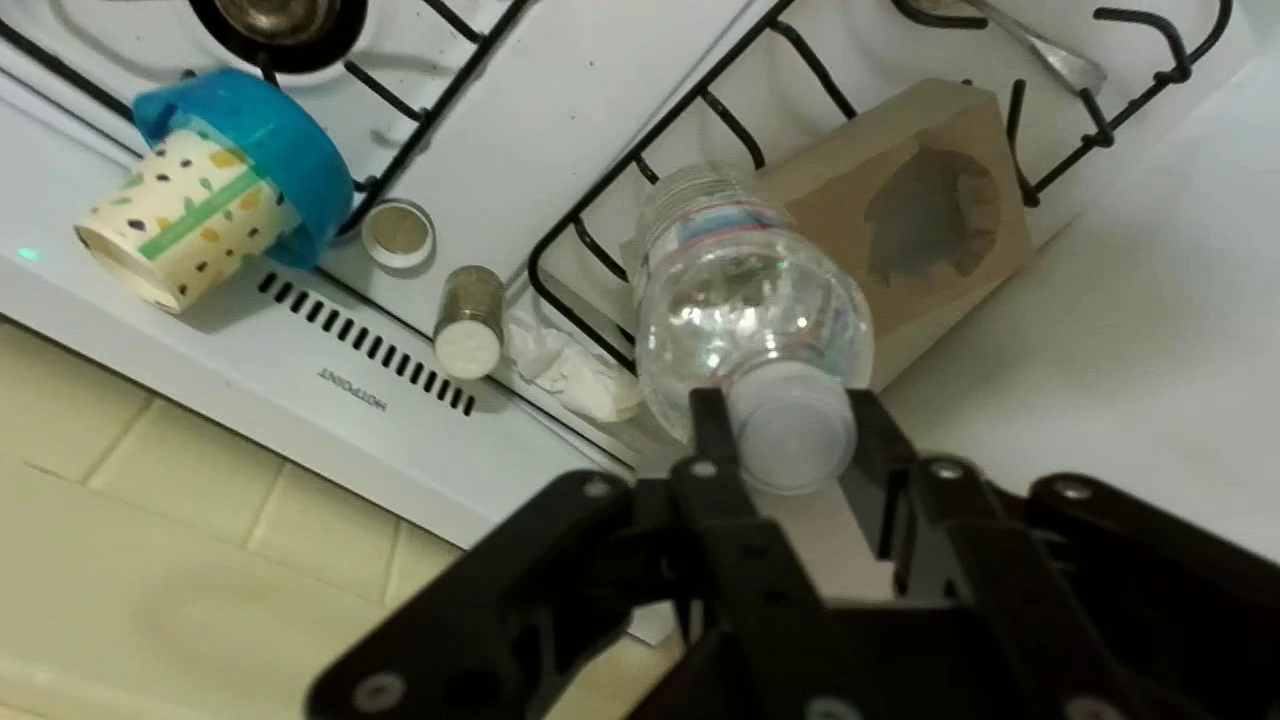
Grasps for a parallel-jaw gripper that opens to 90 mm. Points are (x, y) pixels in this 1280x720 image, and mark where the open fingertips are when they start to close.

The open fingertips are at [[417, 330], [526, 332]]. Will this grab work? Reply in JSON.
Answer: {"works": true}

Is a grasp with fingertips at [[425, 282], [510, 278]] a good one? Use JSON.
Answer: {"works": false, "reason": "slips"}

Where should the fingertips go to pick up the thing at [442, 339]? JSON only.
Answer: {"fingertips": [[421, 314], [520, 338]]}

